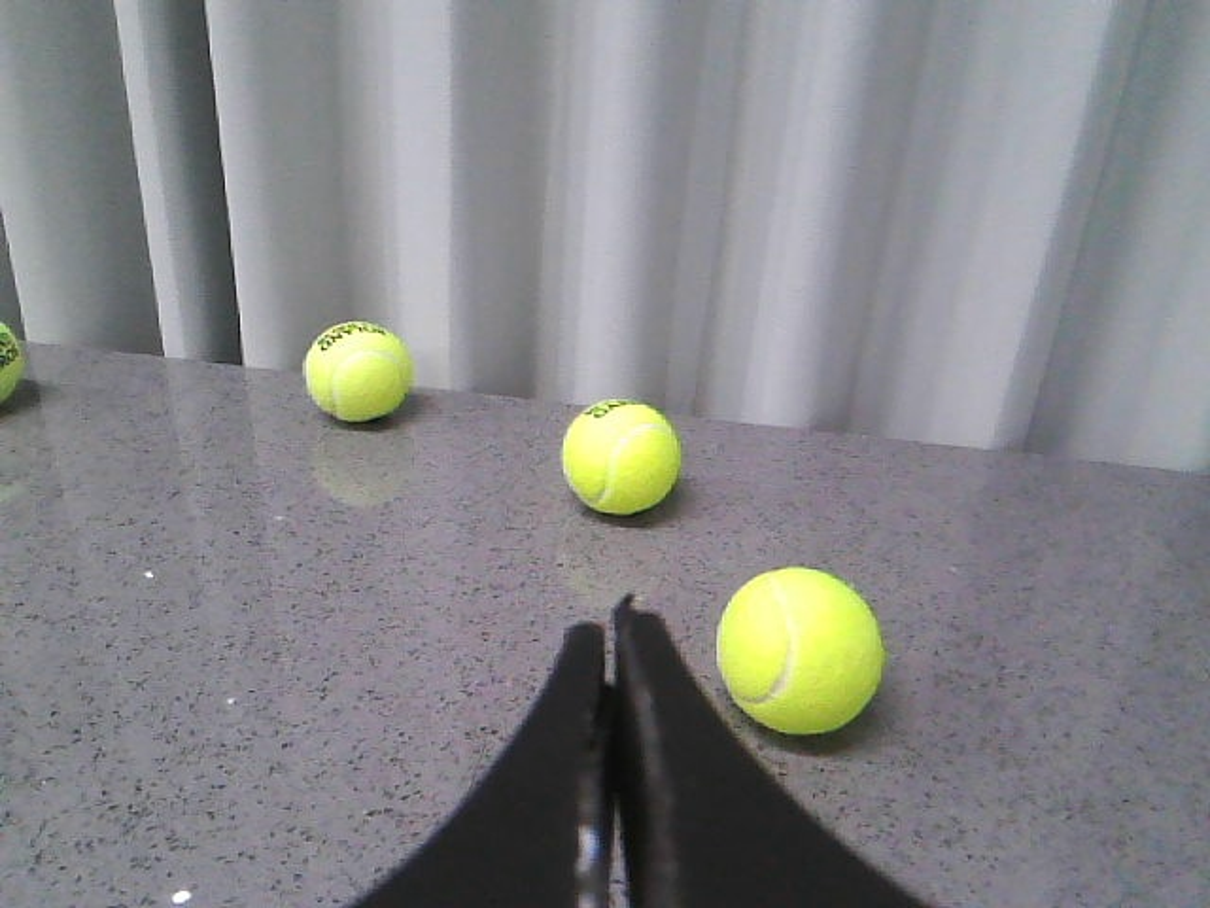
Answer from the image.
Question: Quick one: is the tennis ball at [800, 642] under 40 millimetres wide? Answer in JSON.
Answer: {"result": false}

